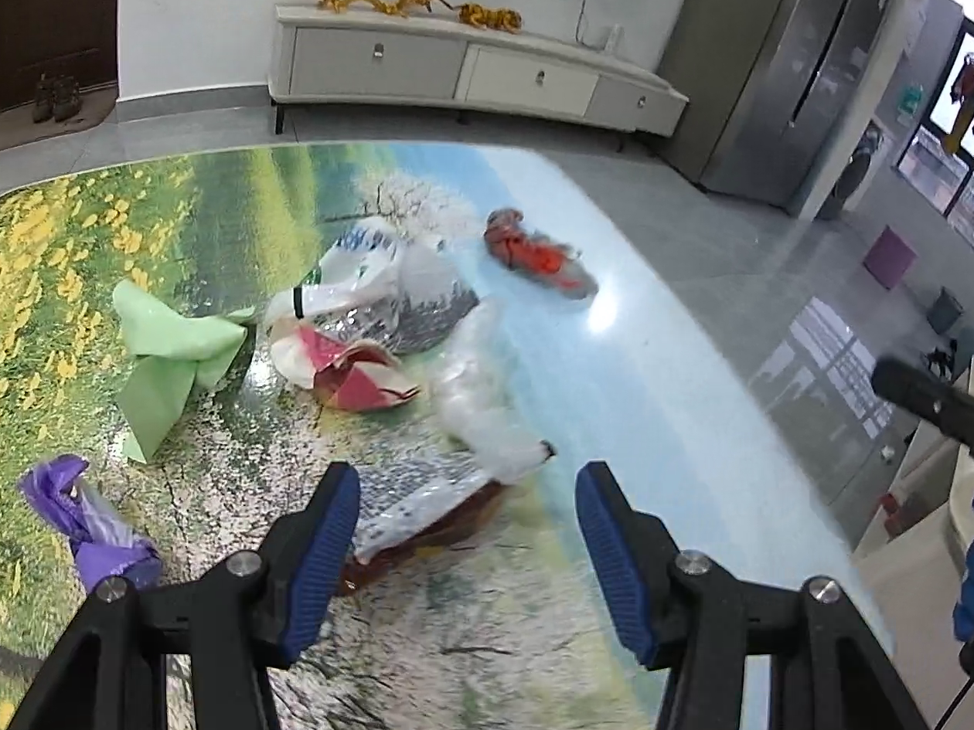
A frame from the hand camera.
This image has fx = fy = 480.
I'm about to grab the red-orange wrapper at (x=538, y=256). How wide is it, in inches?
It's about 1.3in across.
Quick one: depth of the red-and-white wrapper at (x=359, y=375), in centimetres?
Close to 20.3cm.
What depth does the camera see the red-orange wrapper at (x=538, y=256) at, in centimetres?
I'd say 31.6cm.
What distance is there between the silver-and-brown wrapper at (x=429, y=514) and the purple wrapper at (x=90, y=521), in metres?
That's roughly 0.132m.
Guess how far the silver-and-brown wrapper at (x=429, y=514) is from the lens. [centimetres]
16.3cm, roughly.
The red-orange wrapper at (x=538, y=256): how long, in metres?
Maybe 0.093m.
